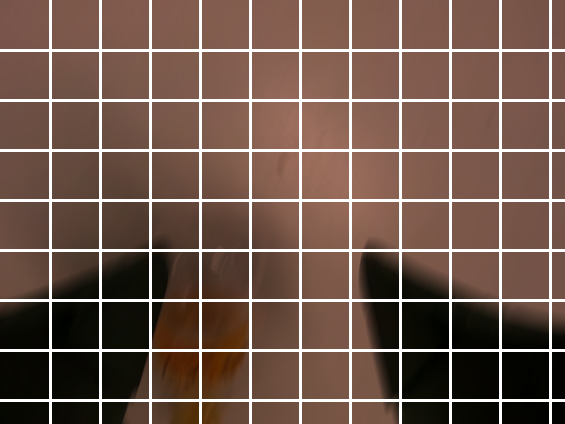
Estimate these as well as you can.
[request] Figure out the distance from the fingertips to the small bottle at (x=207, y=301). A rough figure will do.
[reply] 8 centimetres
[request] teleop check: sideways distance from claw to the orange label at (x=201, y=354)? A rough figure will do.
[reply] 3 centimetres left
